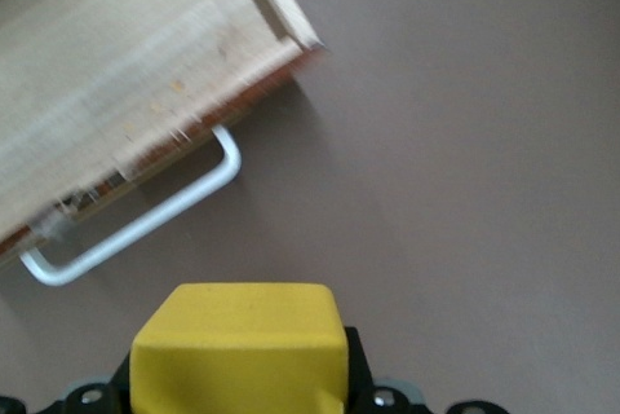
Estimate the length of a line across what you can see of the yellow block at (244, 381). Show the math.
Real size ~ 4.8 cm
Opposite edges: (131, 381), (346, 381)
Size in the image = 346 - 131 = 215 px
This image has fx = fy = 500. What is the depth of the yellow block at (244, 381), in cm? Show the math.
Distance = focal length * real size / size in the image = 500 * 4.8 / 215 = 11.2 cm
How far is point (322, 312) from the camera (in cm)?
12.9
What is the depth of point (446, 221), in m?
0.471
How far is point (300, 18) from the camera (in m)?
0.294
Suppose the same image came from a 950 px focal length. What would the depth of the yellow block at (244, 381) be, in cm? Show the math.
Distance = focal length * real size / size in the image = 950 * 4.8 / 215 = 21.2 cm
